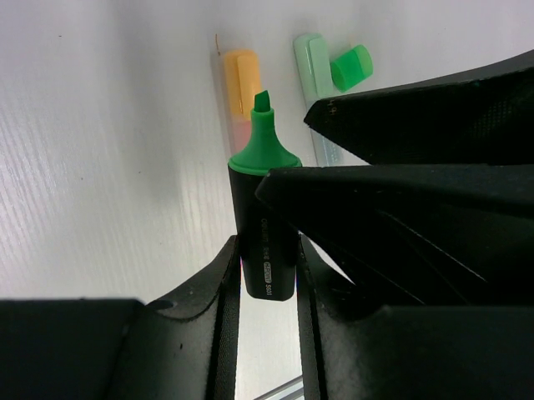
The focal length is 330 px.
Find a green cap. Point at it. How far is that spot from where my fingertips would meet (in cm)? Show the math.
Where the fingertips would meet: at (268, 242), depth ≈ 14.9 cm
Green cap: at (351, 68), depth ≈ 25.7 cm
Ahead = object depth - fingertip depth = 25.7 - 14.9 = 10.8 cm
Right of the fingertips ≈ 6.5 cm
Down from the fingertips ≈ -12.4 cm
Straight-line distance = √(ahead² + right² + down²) = √(10.8² + 6.5² + (-12.4)²) = 17.7 cm
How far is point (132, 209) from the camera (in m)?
0.211
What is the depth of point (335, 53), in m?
0.259
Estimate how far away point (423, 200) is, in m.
0.080
